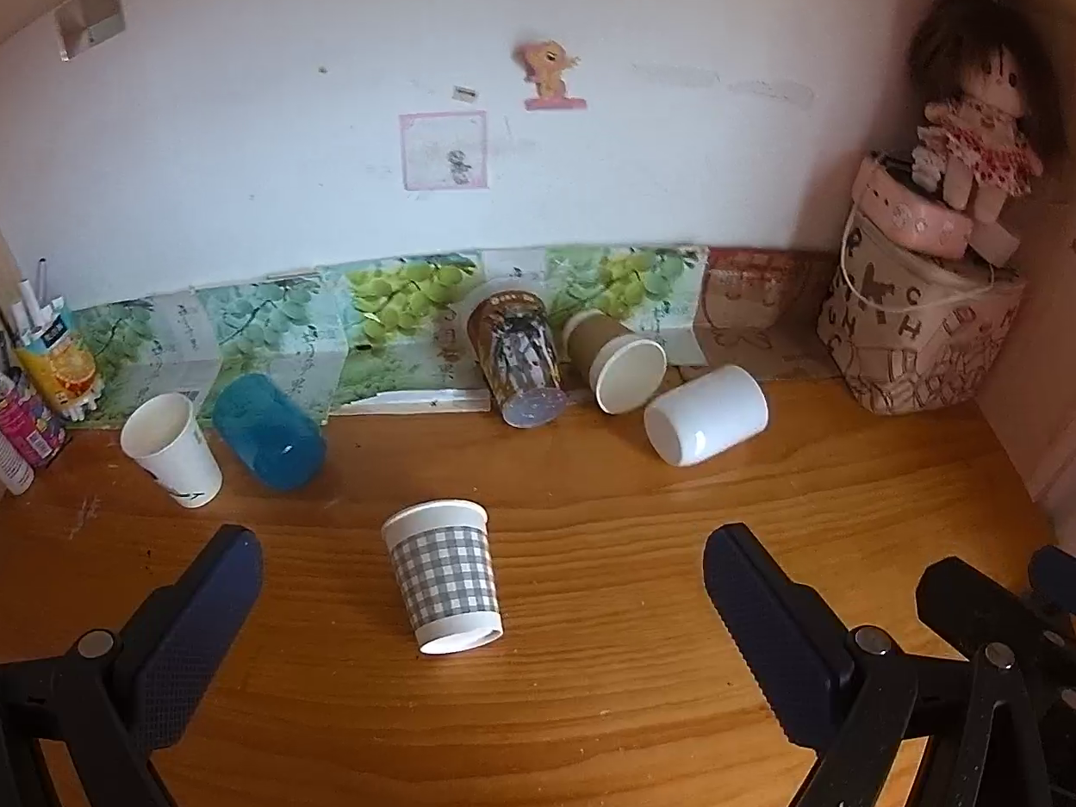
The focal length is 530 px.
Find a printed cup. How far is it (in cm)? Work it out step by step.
Position in the image: (520, 362)
Edge pixels: (497, 291), (536, 426)
Apparent size = √((536 − 497)² + (426 − 291)²) = 141 px
True size ≈ 12.6 cm
Depth = focal length × true size / apparent size = 530 × 12.6 / 141 = 47.4 cm
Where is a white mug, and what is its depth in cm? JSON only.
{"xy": [705, 415], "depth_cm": 39.0}
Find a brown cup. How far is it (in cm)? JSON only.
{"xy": [613, 359], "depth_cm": 43.0}
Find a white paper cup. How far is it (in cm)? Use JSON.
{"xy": [173, 438], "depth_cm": 40.3}
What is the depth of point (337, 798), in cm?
24.6
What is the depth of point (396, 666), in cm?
31.7
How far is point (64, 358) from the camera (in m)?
0.469
